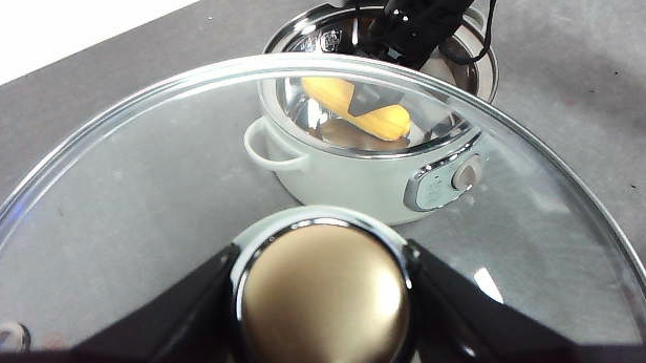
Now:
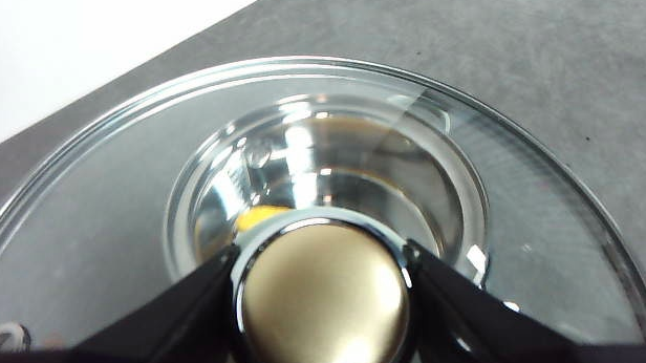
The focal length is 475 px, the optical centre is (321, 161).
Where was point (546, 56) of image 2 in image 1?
[598, 3]
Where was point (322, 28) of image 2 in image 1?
out of view
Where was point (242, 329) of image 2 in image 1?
moved
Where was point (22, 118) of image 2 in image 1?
[148, 12]
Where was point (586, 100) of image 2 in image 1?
[625, 43]
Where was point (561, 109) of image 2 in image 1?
[599, 48]
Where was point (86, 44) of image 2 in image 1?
out of view
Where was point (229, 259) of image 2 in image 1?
on the gripper
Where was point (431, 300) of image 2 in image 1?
on the gripper
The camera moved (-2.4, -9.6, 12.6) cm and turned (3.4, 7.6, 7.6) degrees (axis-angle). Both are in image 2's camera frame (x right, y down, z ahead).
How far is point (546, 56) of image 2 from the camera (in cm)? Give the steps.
In image 1: (598, 3)
Lens distortion: small
Corrected for the turn = (598, 3) rotated by (-3.4, -7.6, -7.6) degrees = (496, 14)
Shift in x = 496 - 546 = -50 px
Pixels from centre = 496 - 321 = 175 px
Depth = (focal length × move right - pixels from centre × move ahead) / shift = (475 × (-2.4) - 175 × 12.6) / (-50) = (-1140 - 2205) / (-50) = -3345 / (-50) = 66.9 cm
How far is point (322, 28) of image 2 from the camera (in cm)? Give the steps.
In image 1: out of view, so can't triangulate
Estimated depth ≈ 73.4 cm
